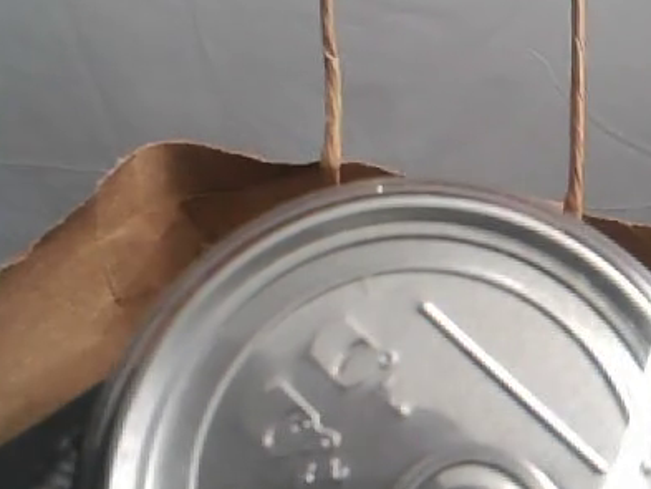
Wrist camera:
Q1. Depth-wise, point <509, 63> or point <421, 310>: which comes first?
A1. I'd say point <421, 310>.

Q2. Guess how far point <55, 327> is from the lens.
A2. Somewhere near 0.223 m.

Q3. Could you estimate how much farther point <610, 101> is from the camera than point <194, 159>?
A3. That's about 0.465 m.

